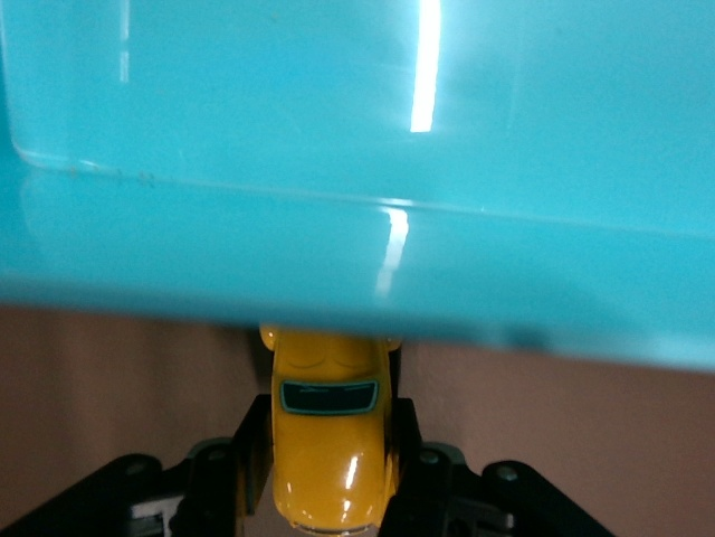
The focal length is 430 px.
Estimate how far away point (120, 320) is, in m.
0.165
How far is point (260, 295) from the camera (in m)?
0.145
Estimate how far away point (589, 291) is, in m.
0.162
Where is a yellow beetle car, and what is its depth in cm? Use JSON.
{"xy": [333, 464], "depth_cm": 13.2}
